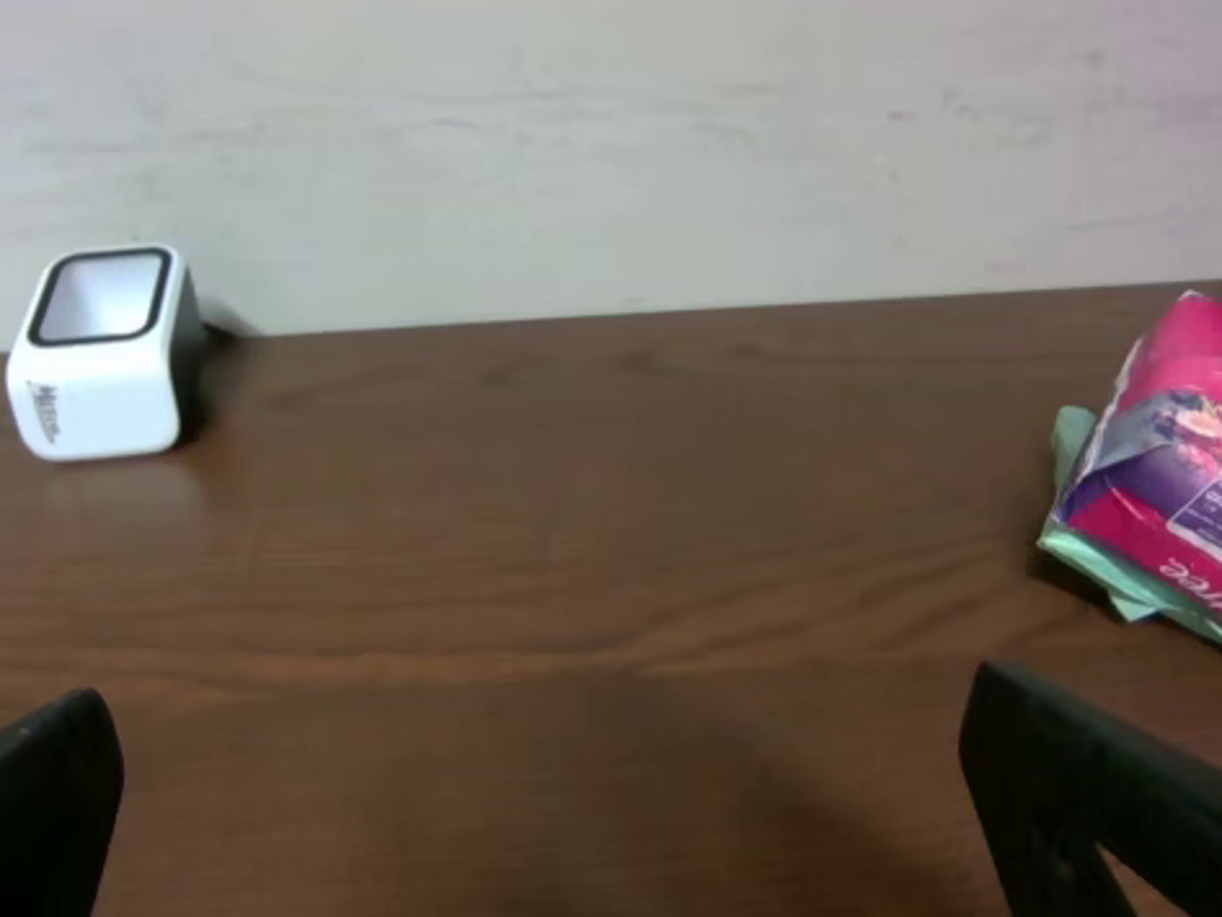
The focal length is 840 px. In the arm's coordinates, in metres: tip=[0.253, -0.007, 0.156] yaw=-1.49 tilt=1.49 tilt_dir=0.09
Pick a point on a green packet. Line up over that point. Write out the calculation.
Green packet: pixel (1140, 595)
Spot straight below the gripper: below the image
Gap right in the image: about 0.226 m
Gap up in the image: about 0.184 m
Image right, in the arm's axes = (cos(yaw), sin(yaw)) = (cos(-1.49), sin(-1.49)) = (0.081, -0.997)
Image up, in the arm's axes = (-sin(yaw), cos(yaw)) = (0.997, 0.081)
Move = gap right * image right + gap up * image up = 0.226 * (0.081, -0.997) + 0.184 * (0.997, 0.081) = (0.202, -0.210) m
Goal = tip + move = (0.253, -0.007) + (0.202, -0.210) = (0.455, -0.217) m
Distance to move = sqrt(0.202^2 + (-0.210)^2) = 0.291 m
Already lined up (within 0.02 m)? 0.291 >= 0.02, so no
